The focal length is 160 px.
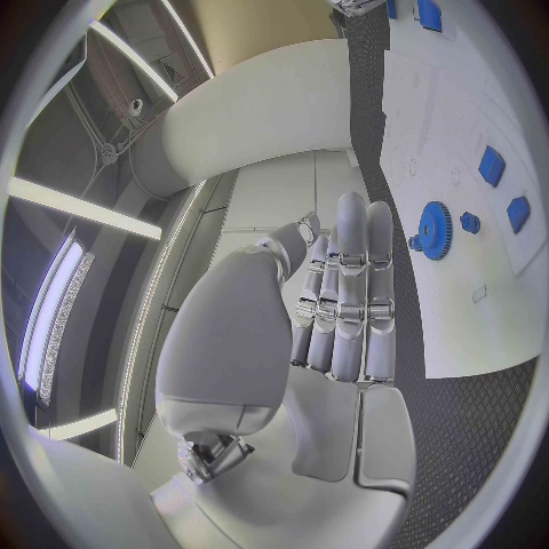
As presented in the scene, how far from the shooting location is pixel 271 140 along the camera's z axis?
3.520ft

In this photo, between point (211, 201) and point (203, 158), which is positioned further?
point (211, 201)

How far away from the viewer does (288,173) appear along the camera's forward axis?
51.41 inches

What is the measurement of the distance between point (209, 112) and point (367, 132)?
1.121 meters

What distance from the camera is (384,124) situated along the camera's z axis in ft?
0.783

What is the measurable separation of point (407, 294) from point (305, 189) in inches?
44.29

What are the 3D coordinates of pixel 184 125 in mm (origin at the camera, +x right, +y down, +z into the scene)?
(-745, -971, 899)

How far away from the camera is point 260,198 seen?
50.30 inches

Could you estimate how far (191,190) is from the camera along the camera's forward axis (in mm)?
1452

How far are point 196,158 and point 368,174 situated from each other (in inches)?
55.56

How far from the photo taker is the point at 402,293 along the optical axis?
27.0cm

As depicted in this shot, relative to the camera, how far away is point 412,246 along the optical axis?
182 millimetres

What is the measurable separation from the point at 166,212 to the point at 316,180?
1.573 m

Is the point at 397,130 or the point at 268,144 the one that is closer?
the point at 397,130

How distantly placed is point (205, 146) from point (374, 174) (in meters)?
1.324

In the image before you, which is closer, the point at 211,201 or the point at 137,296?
the point at 137,296

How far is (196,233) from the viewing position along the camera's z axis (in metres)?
1.597

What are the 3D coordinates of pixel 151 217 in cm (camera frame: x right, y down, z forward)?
(-142.5, -52.8, 138.3)

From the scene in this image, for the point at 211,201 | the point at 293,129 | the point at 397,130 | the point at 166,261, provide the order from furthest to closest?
the point at 211,201
the point at 166,261
the point at 293,129
the point at 397,130

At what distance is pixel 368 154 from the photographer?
0.382 m

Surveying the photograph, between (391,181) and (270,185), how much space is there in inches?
46.72

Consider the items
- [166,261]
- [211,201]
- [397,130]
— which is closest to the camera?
[397,130]

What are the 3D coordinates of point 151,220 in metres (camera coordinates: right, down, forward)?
(-1.414, -0.504, 1.376)
